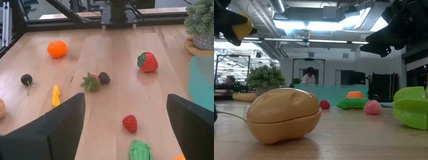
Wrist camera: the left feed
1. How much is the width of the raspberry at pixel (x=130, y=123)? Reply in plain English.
The estimated width of the raspberry at pixel (x=130, y=123) is 22 mm.
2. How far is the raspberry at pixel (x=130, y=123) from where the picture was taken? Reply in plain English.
The depth of the raspberry at pixel (x=130, y=123) is 267 mm.
